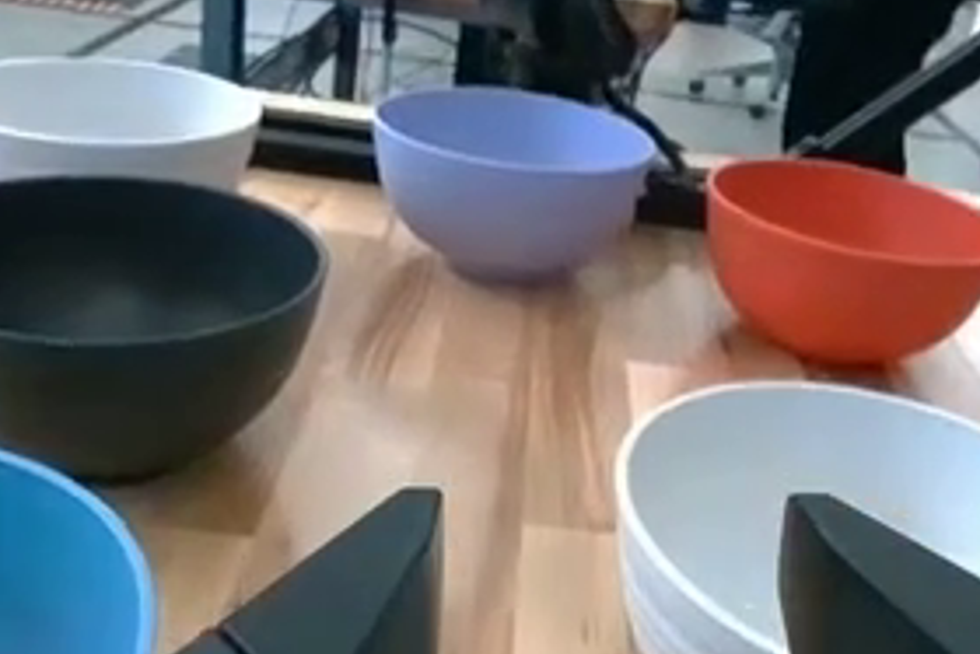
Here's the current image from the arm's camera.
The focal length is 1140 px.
1. Need depth of the lavender bowl seen at (477, 190) from the camera. Answer in centimetres.
About 53.2 cm
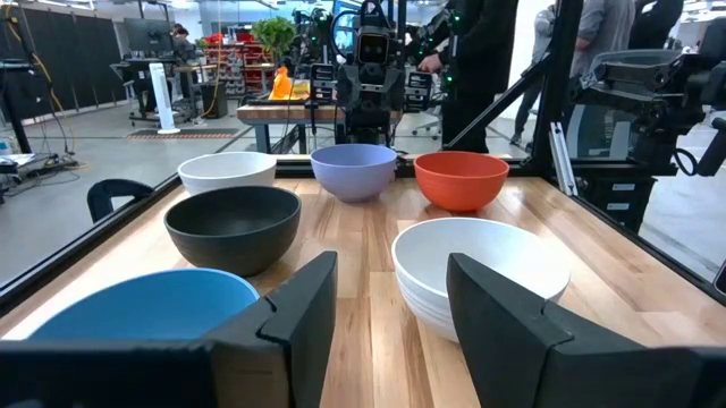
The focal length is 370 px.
2. Need depth of the lavender bowl seen at (354, 168) from the camera. Answer in centimetres.
About 56.0 cm
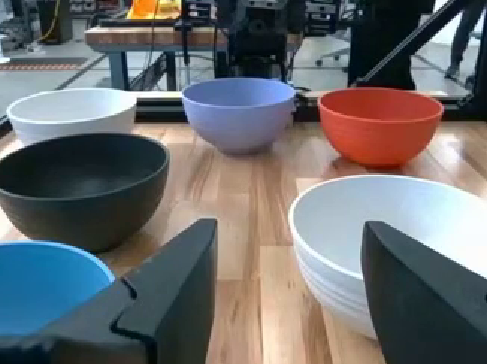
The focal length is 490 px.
3. Need depth of the lavender bowl seen at (239, 109) from the camera. Answer in centimetres.
About 55.9 cm
